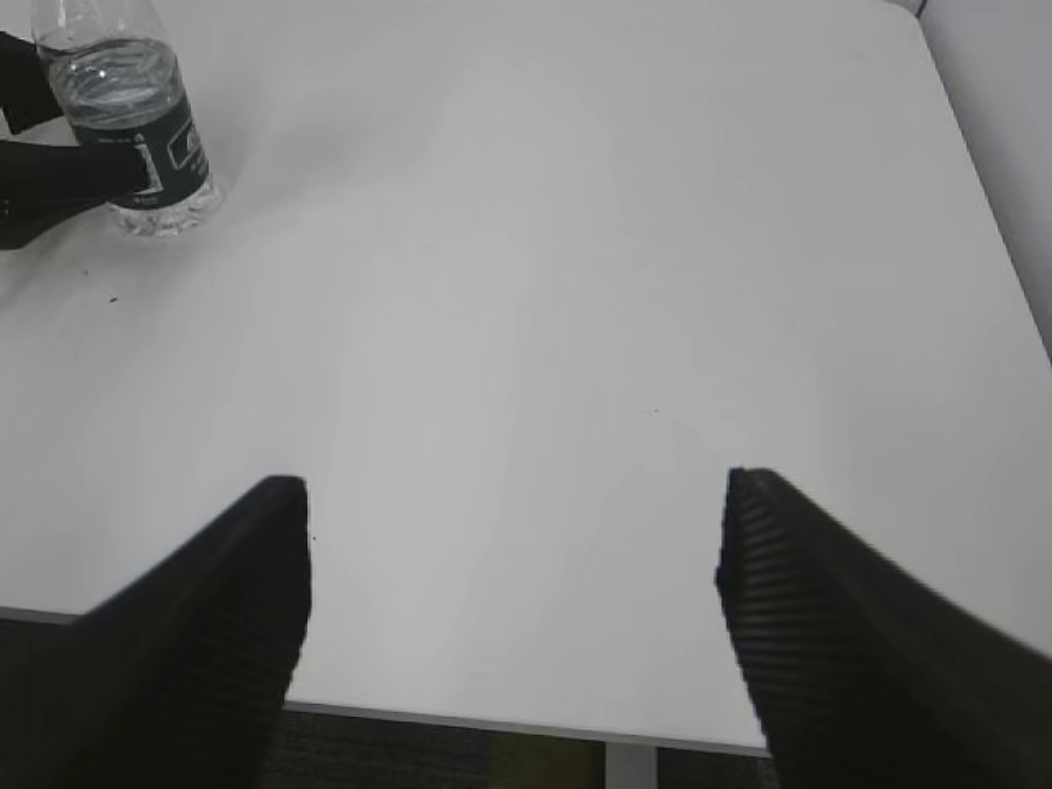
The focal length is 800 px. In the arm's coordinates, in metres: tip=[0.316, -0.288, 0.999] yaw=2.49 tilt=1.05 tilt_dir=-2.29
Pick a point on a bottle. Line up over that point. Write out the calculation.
Bottle: pixel (110, 64)
Where the gripper would land: (445, 784)
Error right in the image ≈ -0.170 m
Error up in the image ≈ 0.284 m
Image right, in the arm's axes = (cos(yaw), sin(yaw)) = (cos(2.49), sin(2.49)) = (-0.795, 0.606)
Image up, in the arm's axes = (-sin(yaw), cos(yaw)) = (-0.606, -0.795)
Move = error right · image right + error up · image up = -0.170 · (-0.795, 0.606) + 0.284 · (-0.606, -0.795) = (-0.037, -0.329) m
Goal = tip + move = (0.316, -0.288) + (-0.037, -0.329) = (0.279, -0.617) m
Length of the move = √((-0.037)² + (-0.329)²) = 0.331 m
Already lined up (within 0.02 m)? 0.331 ≥ 0.02, so no
